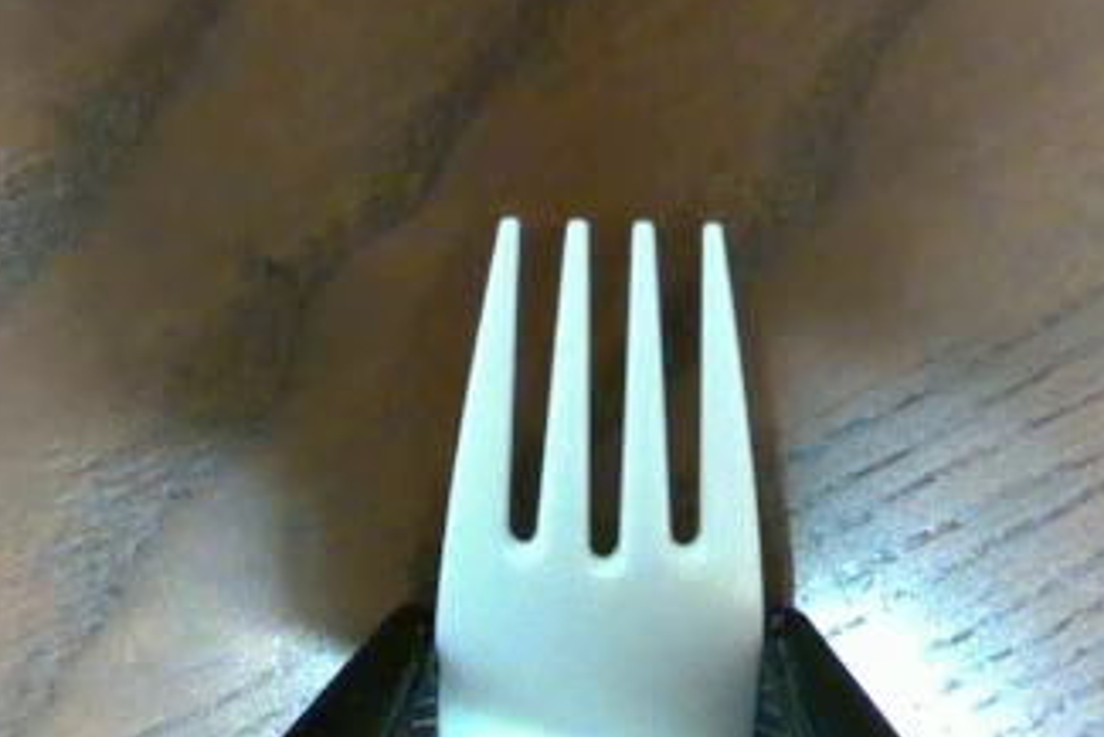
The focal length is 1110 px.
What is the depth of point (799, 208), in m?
0.085
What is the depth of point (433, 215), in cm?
8.5
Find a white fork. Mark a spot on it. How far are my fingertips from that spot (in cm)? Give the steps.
Where the fingertips would meet: at (585, 695), depth ≈ 9.5 cm
White fork: at (602, 646), depth ≈ 8.8 cm
Forward = object depth - fingertip depth = 8.8 - 9.5 = -0.7 cm
Right of the fingertips ≈ 0.1 cm
Down from the fingertips ≈ -0.6 cm
Distance = sqrt(forward^2 + right^2 + down^2) = sqrt((-0.7)^2 + 0.1^2 + (-0.6)^2) = 0.9 cm
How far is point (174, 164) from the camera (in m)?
0.084
